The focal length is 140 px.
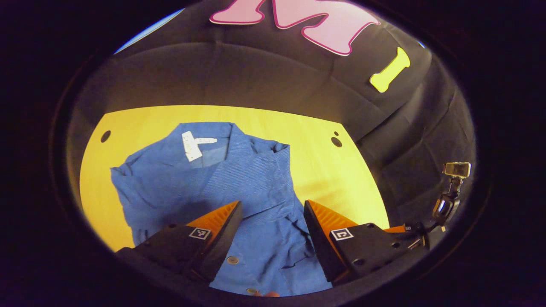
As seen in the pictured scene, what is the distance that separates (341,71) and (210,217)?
0.45 m

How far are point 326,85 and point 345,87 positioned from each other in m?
0.07

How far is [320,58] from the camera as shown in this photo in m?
0.24

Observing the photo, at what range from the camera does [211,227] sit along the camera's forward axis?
8.6 centimetres

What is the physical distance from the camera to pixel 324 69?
0.911 ft

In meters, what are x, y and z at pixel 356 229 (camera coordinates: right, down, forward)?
(0.059, 0.058, 0.070)

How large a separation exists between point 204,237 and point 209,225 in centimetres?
2.5

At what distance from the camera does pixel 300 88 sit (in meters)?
0.36

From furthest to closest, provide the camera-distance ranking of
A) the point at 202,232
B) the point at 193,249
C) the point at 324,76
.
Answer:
the point at 324,76
the point at 202,232
the point at 193,249

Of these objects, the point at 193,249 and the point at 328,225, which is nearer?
the point at 193,249

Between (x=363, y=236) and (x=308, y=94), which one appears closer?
(x=363, y=236)

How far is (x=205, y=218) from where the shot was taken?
0.325 ft

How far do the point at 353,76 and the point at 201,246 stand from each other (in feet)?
1.60

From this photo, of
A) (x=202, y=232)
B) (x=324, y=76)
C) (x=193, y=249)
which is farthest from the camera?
(x=324, y=76)

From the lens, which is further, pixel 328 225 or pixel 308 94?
pixel 308 94

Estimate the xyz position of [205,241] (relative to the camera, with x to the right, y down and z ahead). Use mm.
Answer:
(-41, 59, 61)

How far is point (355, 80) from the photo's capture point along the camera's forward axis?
0.974 feet

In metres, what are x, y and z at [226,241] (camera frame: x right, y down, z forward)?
(-0.037, 0.077, 0.086)

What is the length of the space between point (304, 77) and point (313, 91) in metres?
0.06

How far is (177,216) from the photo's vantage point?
0.587ft

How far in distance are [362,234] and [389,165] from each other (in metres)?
0.84

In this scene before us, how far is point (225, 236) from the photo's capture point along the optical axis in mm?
86

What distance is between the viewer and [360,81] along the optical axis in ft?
0.98
